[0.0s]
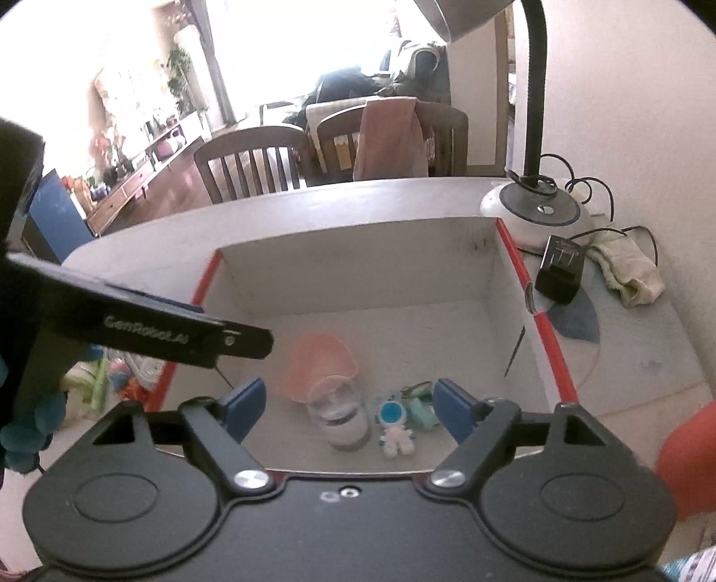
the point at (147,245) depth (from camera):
22.8 inches
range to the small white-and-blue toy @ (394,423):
10.0 inches
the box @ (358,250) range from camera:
12.3 inches
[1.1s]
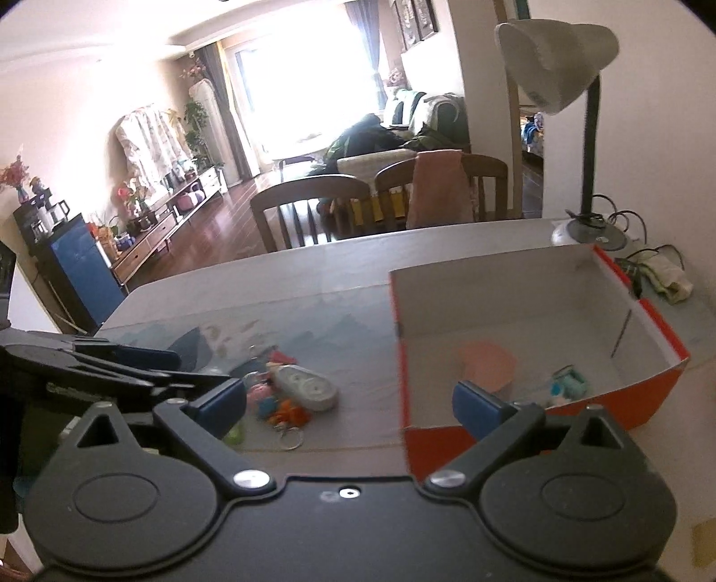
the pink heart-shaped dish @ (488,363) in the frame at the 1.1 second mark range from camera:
13.5 inches
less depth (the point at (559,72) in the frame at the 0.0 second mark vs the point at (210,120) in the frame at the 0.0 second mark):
The point at (559,72) in the frame at the 0.0 second mark
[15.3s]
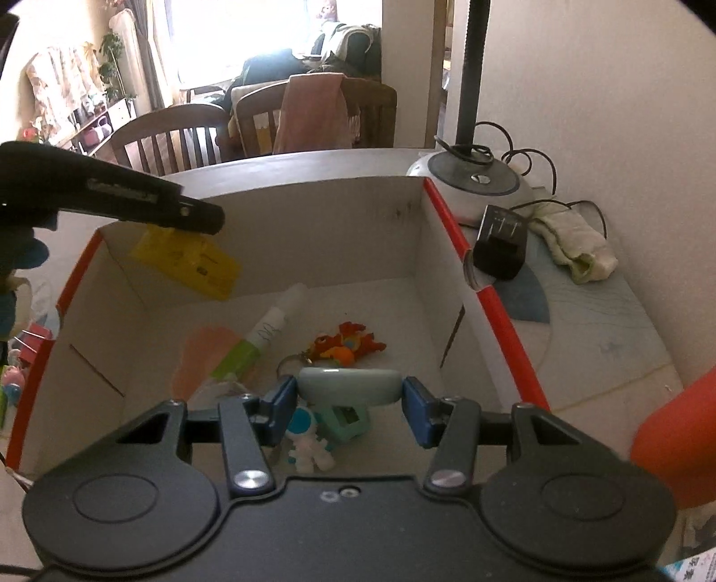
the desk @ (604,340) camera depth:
10.2 inches
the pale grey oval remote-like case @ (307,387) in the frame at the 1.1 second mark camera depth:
14.8 inches
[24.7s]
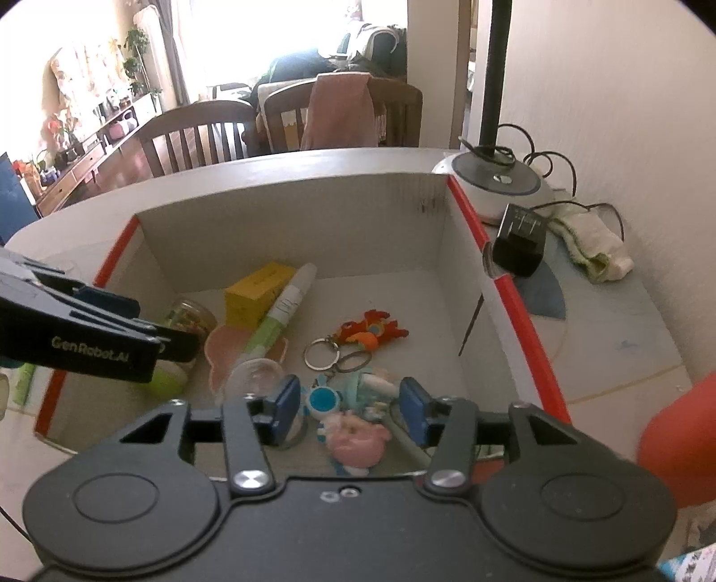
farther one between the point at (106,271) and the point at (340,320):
The point at (340,320)
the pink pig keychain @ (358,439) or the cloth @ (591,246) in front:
The pink pig keychain
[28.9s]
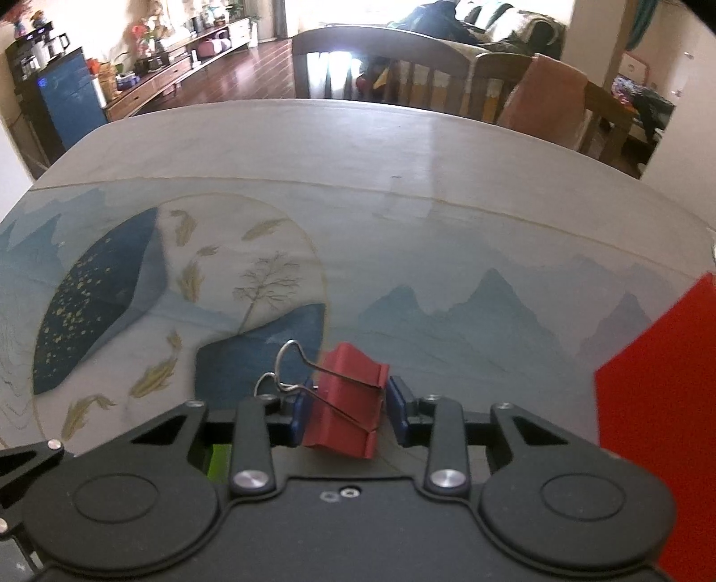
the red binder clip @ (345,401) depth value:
5.2 inches
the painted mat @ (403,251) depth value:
8.8 inches
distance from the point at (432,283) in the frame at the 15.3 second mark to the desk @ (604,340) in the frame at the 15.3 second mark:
7.6 inches
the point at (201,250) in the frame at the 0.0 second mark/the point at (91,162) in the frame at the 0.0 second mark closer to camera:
The point at (201,250) in the frame at the 0.0 second mark
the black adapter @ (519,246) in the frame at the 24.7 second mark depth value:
11.3 inches
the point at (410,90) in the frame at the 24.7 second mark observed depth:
30.0 inches
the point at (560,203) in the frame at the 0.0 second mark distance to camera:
15.7 inches
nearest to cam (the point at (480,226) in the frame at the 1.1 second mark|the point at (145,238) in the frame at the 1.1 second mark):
The point at (480,226) in the frame at the 1.1 second mark
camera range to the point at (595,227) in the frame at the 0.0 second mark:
14.6 inches
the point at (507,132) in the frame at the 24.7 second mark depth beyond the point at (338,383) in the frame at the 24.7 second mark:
16.6 inches
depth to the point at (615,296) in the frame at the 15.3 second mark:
11.6 inches
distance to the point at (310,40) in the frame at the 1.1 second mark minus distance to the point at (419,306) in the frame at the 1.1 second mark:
119.2 inches
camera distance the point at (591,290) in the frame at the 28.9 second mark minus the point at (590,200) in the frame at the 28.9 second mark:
-2.5 inches
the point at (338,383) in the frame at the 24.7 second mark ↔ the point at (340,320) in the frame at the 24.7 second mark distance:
2.4 inches
